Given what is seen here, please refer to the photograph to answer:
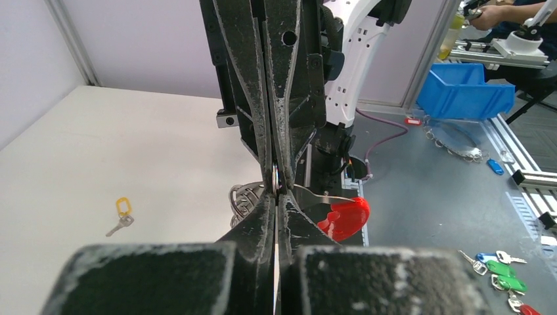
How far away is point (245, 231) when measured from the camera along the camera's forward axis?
8.8 cm

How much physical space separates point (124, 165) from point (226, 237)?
676 millimetres

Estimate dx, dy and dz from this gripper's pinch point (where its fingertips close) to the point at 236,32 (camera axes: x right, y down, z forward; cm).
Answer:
(-2.2, -8.6, 0.3)

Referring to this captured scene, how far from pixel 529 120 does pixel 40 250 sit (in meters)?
2.948

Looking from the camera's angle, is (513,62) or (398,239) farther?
(513,62)

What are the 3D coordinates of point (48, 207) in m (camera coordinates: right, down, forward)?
(-0.474, 0.099, 0.571)

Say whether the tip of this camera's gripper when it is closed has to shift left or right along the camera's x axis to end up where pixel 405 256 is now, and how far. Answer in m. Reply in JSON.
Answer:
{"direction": "right", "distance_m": 0.016}

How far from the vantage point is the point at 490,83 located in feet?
4.028

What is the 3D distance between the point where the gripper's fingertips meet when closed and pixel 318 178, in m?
0.494

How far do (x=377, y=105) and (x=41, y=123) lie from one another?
0.956 metres

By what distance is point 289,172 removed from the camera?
130 millimetres

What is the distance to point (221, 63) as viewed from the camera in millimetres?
180

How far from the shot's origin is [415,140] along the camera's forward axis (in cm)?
76.4

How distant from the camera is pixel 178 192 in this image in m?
0.612

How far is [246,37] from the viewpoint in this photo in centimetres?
15.1

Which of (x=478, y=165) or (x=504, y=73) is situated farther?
(x=504, y=73)

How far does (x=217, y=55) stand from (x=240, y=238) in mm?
136

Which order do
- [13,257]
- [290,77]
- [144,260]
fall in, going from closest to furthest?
[144,260]
[290,77]
[13,257]

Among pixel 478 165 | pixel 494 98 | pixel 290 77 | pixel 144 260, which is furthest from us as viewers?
pixel 494 98

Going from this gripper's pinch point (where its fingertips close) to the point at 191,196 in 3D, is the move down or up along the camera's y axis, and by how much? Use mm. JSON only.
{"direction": "down", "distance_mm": 64}

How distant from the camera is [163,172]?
2.127 feet

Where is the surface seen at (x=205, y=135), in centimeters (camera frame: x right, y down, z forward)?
(-19.8, -6.1, 74.8)

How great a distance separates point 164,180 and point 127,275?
2.132ft

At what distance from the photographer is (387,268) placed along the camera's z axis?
1.28 inches

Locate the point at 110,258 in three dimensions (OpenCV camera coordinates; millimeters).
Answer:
(-20, 12, 33)

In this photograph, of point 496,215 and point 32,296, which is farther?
point 496,215

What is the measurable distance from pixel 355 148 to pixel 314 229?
0.669 meters
